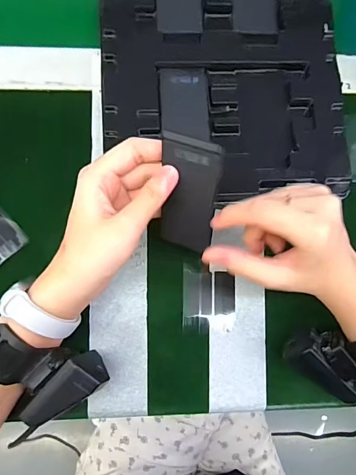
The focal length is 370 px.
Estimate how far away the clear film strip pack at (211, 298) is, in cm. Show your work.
Edges: (201, 266), (201, 332)
Real size ≈ 6.1 cm
Apparent size = 332 - 266 = 66 px
Distance = focal length × real size / apparent size = 370 × 6.1 / 66 = 34.2 cm
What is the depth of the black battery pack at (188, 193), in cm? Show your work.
Edges: (193, 138), (176, 245)
Real size ≈ 7.9 cm
Apparent size = √((193 - 176)² + (245 - 138)²) = 108 px
Distance = focal length × real size / apparent size = 370 × 7.9 / 108 = 27.1 cm
